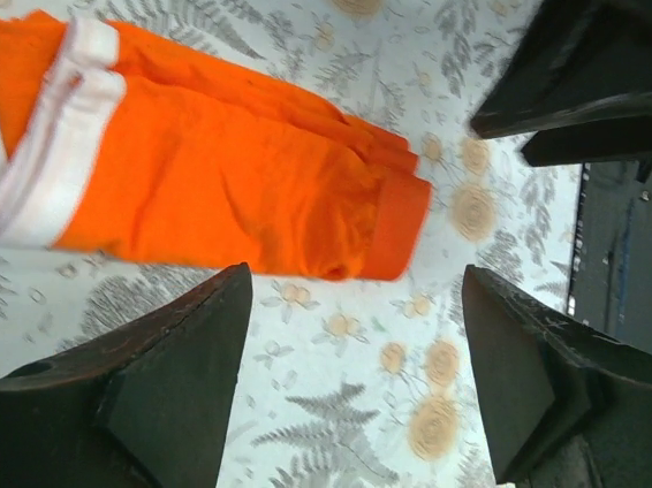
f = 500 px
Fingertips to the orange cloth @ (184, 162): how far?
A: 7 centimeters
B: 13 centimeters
B
